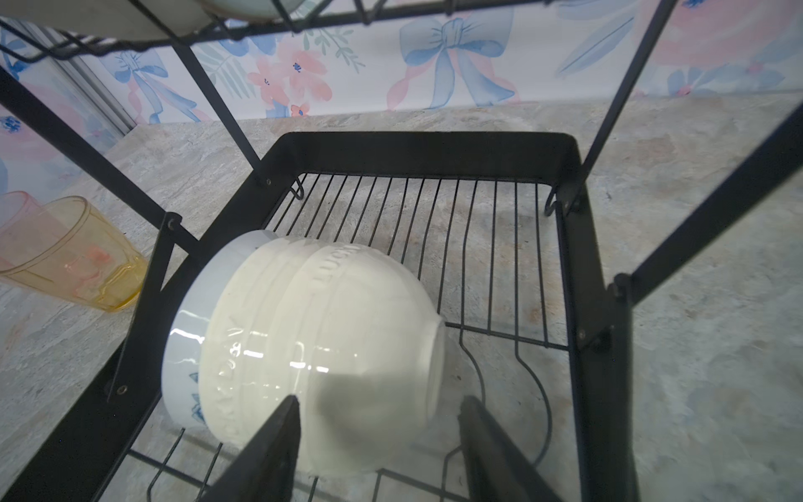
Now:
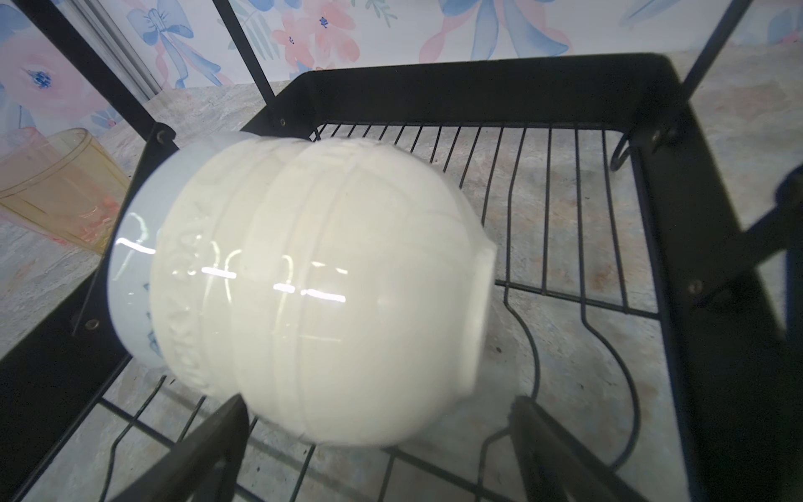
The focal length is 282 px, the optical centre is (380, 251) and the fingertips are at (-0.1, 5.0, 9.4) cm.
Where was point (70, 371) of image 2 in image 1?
[105, 431]
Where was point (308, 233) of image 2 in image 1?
[312, 325]
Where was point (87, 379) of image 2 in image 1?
[118, 435]
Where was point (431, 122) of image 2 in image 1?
[399, 175]
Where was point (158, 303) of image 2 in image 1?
[206, 380]
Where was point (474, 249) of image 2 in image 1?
[422, 322]
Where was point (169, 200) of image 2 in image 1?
[213, 301]
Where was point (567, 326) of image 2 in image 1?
[509, 355]
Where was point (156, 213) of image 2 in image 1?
[200, 308]
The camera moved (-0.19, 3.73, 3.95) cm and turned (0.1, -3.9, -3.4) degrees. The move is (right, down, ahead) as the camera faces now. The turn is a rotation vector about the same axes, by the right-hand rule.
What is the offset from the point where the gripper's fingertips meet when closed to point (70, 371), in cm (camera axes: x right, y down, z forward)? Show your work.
In image 1: (105, 431)
Lens distortion: small
Corrected for the turn = (105, 431) rotated by (-0.1, 3.9, 3.4) degrees = (131, 406)
Parallax in x = 131 - 70 = 61 px
Pixels from centre = 131 - 380 = -249 px
Depth = (focal length * move right - pixels from centre * move ahead) / parallax = (282 * (-0.19) - (-249) * 3.95) / 61 = (-53.58 - (-983.55)) / 61 = 929.97 / 61 = 15.2 cm
Right of the camera: about -16.8 cm
Down from the camera: about 6.1 cm
Offset = (right, down, depth) - fingertips = (-16.8, 6.1, 15.2) - (-0.1, 5.0, 9.4) = (-16.7, 1.1, 5.8) cm
Between the fingers? no
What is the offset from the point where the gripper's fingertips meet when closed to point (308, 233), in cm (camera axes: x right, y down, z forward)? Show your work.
In image 1: (312, 325)
Lens distortion: small, but non-square pixels can throw off triangulation
Estimated depth: about 7.5 cm
Right of the camera = (x - centre x) * depth / focal length = (308 - 380) * 7.5 / 282 = -1.9 cm
Down from the camera = (y - centre y) * depth / focal length = (233 - 251) * 7.5 / 282 = -0.5 cm
Offset = (right, down, depth) - fingertips = (-1.9, -0.5, 7.5) - (-0.1, 5.0, 9.4) = (-1.8, -5.5, -1.9) cm
Between the fingers? no
